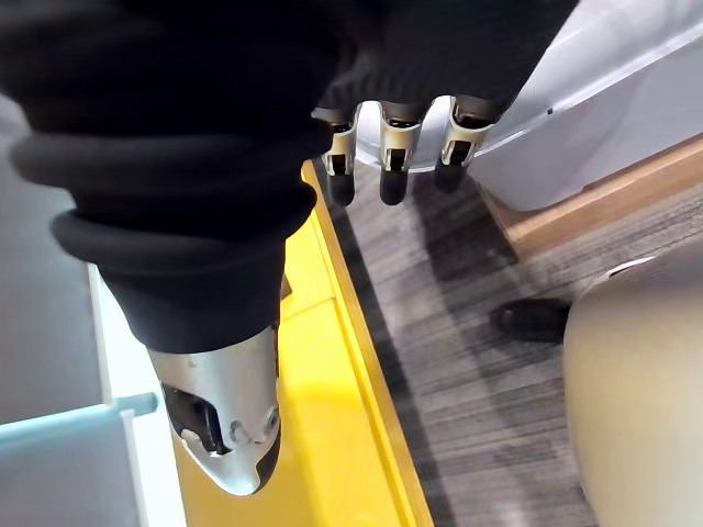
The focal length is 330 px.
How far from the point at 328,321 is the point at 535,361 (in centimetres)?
34.3

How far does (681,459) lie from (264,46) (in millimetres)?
164

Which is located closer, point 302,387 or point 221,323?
point 221,323

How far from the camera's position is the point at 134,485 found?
0.816 metres

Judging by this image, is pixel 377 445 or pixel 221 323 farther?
pixel 377 445

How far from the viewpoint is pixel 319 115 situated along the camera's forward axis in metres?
0.115

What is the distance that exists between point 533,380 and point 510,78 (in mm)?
575

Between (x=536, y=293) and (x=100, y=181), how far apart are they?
616 millimetres

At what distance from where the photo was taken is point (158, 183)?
46mm

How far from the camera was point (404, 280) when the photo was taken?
2.211 ft

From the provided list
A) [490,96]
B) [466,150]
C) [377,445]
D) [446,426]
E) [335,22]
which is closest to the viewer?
[335,22]

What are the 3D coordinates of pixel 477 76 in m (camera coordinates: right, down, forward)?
(0.030, -0.045, 0.075)

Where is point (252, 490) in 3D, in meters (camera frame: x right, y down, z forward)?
(-0.025, 0.058, 0.089)

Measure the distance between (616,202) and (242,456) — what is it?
521mm

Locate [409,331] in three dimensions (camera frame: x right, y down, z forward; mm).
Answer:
(129, 112, 658)

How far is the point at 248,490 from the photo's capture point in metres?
0.088

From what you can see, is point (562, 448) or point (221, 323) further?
point (562, 448)

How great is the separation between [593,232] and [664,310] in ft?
1.558

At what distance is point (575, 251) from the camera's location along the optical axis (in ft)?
1.730

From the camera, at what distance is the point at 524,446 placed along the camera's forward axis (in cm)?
53.5

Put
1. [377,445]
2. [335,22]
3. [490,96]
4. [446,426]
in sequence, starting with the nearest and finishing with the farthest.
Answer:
[335,22] < [490,96] < [377,445] < [446,426]

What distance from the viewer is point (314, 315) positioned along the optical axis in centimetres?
51.4

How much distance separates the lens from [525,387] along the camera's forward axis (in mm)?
544
